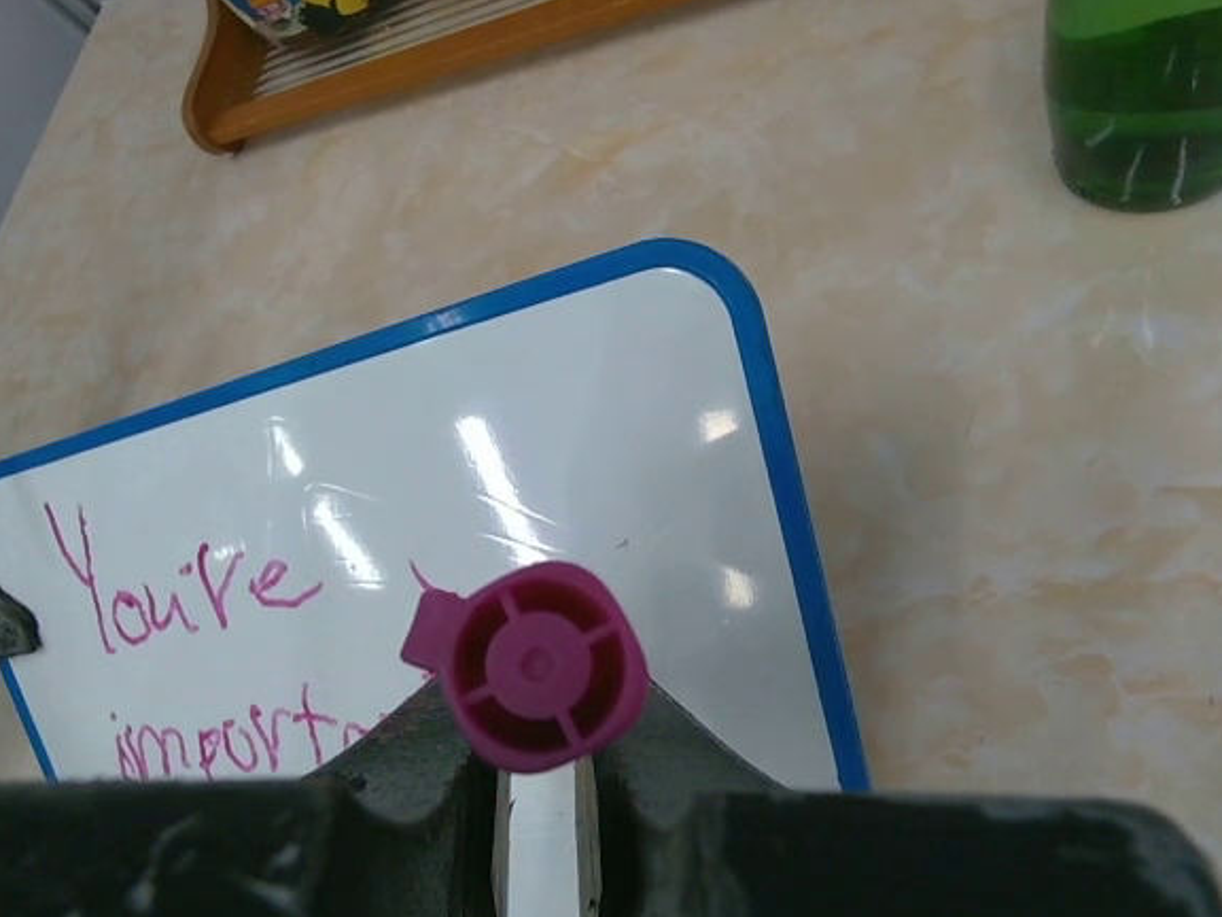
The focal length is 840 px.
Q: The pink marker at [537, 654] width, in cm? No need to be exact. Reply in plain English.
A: To fit around the pink marker at [537, 654], the fingers should spread 2 cm.
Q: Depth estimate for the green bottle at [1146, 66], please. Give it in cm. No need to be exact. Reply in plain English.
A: The range from the camera to the green bottle at [1146, 66] is 22 cm.
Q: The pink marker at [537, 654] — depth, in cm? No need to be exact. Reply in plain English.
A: In camera coordinates, the pink marker at [537, 654] has a depth of 7 cm.
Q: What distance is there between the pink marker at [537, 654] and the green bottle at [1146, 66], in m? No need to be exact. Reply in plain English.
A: Straight-line distance, the pink marker at [537, 654] to the green bottle at [1146, 66]: 0.26 m.
